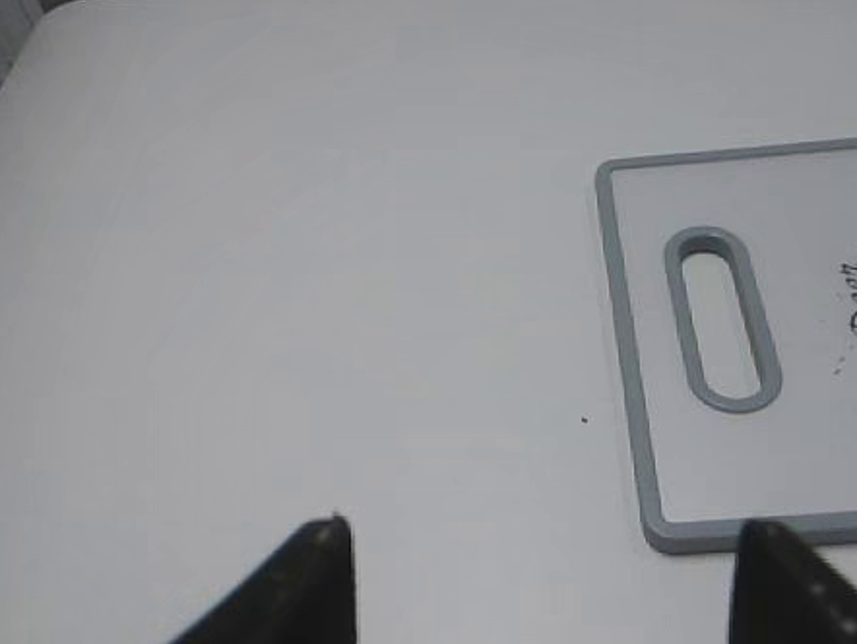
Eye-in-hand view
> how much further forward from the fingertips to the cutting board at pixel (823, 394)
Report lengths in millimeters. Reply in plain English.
The cutting board at pixel (823, 394) lies ahead of the gripper tips, along the gripper axis, by 268 millimeters.
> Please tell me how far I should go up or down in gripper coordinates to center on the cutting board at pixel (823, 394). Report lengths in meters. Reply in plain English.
The up/down offset of the cutting board at pixel (823, 394) from the tool axis, in the gripper frame, is 0.090 meters down.
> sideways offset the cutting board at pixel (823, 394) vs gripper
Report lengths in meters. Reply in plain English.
The side offset from the fingertips to the cutting board at pixel (823, 394) works out to 0.122 meters to the right.
